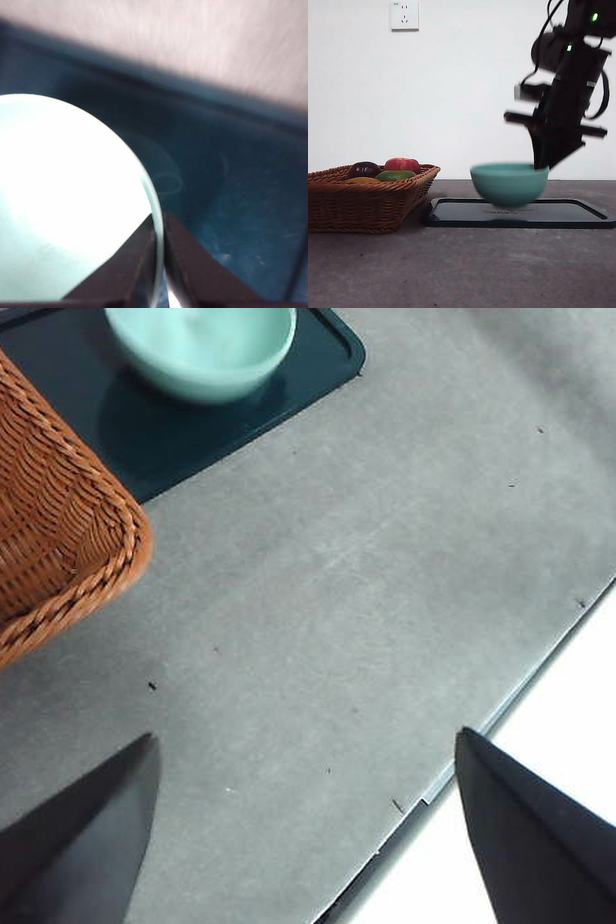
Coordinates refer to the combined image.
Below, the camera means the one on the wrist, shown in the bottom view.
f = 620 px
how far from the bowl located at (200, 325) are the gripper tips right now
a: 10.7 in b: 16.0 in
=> b
